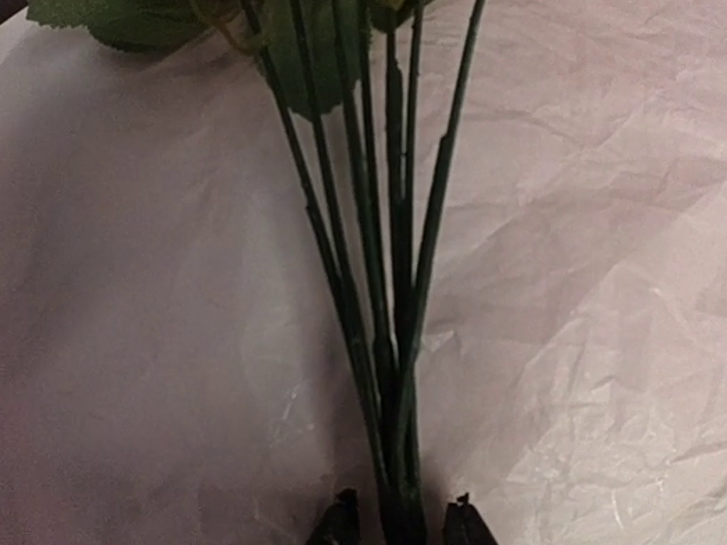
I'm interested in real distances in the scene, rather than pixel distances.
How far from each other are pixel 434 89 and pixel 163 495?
0.123 metres

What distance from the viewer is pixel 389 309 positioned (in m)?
0.096

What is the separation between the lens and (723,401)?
0.095 m

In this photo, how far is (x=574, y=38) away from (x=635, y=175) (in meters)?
0.047

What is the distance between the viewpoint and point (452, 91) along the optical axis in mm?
116

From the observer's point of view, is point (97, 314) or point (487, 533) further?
point (97, 314)

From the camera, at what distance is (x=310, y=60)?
4.13 inches

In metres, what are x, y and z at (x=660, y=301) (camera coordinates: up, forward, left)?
(-0.007, 0.101, -0.075)

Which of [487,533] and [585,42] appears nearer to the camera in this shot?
[487,533]

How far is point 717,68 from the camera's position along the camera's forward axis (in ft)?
0.378

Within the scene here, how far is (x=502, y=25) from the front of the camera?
0.120m

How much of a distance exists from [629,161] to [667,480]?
0.085 meters

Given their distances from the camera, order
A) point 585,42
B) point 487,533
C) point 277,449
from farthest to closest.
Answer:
point 585,42, point 277,449, point 487,533

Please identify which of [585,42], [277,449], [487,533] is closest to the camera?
[487,533]

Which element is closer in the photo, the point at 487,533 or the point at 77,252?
the point at 487,533

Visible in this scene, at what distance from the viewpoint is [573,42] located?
0.118 m

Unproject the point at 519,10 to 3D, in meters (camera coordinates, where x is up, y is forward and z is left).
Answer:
(0.080, 0.121, -0.046)

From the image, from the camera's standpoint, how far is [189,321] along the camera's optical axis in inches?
4.12

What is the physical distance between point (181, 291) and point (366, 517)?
68 millimetres

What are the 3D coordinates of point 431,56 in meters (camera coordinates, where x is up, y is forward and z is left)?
(0.059, 0.118, -0.018)

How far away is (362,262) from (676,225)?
0.084 m

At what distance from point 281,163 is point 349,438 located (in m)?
0.067

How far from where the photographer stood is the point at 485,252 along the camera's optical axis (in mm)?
106
